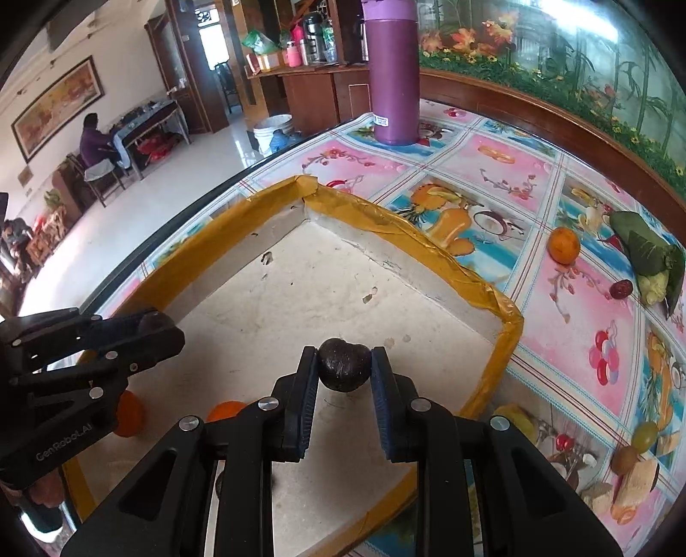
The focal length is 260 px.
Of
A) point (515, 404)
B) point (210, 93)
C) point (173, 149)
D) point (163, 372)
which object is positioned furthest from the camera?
point (173, 149)

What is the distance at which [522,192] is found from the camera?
0.753 feet

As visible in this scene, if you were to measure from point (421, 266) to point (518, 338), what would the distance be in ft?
0.239

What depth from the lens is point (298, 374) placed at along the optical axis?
3.80 inches

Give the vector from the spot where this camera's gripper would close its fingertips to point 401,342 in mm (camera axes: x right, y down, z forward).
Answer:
(35, -3, 22)

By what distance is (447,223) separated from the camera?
0.210 m

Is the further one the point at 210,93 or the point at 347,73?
the point at 210,93

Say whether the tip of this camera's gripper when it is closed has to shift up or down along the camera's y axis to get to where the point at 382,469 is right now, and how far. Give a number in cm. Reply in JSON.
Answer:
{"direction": "down", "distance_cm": 5.8}

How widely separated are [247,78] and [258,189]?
5.918 ft

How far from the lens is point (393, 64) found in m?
0.220

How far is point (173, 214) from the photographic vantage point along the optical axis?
175.3 centimetres

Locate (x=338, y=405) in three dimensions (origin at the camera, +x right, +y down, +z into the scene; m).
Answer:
(-0.001, 0.066, 0.135)

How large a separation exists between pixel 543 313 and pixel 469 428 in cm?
13.4

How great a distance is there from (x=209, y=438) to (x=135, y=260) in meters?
0.269

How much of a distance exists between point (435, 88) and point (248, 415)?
4.198 feet

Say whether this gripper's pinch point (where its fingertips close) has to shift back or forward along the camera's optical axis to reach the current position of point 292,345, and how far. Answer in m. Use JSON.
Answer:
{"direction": "forward", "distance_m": 0.030}

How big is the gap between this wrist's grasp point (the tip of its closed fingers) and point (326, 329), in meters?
0.036

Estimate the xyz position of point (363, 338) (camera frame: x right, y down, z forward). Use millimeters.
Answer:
(14, 31, 156)

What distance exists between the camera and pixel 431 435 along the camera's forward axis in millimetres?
62

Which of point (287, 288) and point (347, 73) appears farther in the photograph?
point (347, 73)

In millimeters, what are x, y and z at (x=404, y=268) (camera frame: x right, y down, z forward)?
(41, -12, 166)

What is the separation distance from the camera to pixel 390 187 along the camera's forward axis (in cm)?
24.6

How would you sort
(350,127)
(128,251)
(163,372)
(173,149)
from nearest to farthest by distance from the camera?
(163,372)
(350,127)
(128,251)
(173,149)

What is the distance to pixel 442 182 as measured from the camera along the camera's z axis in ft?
0.803

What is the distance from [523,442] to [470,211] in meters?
0.210

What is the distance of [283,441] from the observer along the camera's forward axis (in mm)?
66
